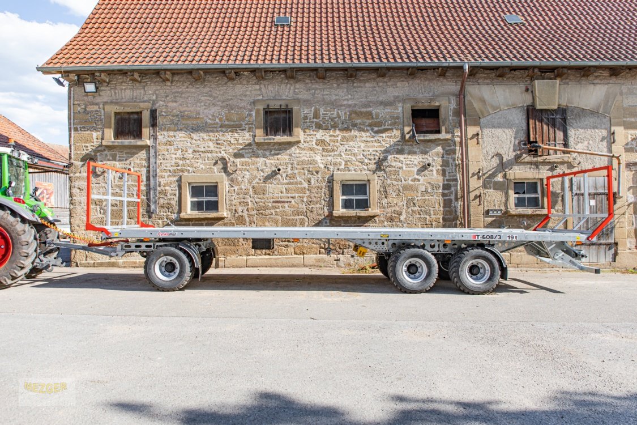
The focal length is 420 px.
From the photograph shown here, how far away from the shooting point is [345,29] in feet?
38.4

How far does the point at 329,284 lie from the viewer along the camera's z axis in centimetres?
820

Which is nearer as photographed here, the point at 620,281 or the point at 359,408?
the point at 359,408

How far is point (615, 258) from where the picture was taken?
10.6 m

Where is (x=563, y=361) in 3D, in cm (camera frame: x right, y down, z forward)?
(225, 137, 387)

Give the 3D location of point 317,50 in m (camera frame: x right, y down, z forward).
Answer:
(-0.01, -4.11, 10.71)

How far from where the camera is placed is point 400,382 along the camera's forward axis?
3387 mm

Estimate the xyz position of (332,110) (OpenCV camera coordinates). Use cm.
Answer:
(34, -259, 1067)

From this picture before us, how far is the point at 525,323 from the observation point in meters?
5.22

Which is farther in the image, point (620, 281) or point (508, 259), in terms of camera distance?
point (508, 259)

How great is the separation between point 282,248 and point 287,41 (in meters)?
5.46

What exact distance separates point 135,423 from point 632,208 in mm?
12112

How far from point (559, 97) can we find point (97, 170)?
38.7 ft

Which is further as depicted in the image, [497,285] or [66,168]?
[66,168]

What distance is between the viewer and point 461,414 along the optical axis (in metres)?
2.86

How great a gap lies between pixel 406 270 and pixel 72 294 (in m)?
5.59

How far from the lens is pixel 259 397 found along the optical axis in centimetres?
309

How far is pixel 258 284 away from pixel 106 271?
4.32m

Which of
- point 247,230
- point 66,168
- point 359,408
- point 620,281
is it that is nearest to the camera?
point 359,408

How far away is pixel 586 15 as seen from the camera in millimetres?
12250

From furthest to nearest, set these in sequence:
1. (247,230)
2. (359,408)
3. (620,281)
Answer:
(620,281) → (247,230) → (359,408)

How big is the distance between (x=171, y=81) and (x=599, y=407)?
10.7 metres

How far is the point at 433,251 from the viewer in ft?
24.2
